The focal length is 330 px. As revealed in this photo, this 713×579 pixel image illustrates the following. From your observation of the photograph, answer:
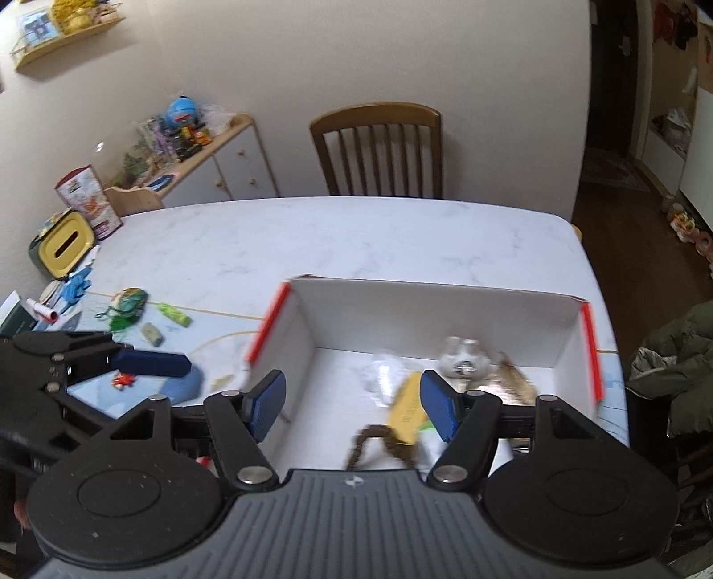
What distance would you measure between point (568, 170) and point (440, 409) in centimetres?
129.8

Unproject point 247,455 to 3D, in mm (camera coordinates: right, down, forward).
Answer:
(-22, 33, 63)

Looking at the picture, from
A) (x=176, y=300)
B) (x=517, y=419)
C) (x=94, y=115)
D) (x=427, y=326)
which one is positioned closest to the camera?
(x=517, y=419)

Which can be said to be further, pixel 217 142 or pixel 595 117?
pixel 595 117

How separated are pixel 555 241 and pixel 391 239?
0.844 ft

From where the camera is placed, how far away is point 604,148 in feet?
6.54

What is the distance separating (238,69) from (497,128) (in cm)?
99.0

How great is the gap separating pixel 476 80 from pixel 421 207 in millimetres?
715

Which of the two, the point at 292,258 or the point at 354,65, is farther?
the point at 354,65

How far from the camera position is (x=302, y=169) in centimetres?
131.7

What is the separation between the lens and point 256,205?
0.66 metres

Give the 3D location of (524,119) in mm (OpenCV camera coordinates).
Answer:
(593, -616, 924)

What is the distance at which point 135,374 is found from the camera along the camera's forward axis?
0.603 feet

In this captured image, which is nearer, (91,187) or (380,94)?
(91,187)

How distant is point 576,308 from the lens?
23.9cm

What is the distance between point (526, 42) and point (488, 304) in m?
1.03

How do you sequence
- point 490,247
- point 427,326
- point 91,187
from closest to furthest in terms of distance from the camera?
point 427,326 → point 490,247 → point 91,187

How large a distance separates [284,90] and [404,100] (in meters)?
0.45

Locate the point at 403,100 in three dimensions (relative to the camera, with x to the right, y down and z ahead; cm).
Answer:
(17.5, -68.3, 100.2)

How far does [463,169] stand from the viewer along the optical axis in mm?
1144

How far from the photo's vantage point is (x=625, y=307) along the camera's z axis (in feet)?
3.68

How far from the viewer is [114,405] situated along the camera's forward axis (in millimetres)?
373

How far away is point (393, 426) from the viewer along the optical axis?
273 millimetres
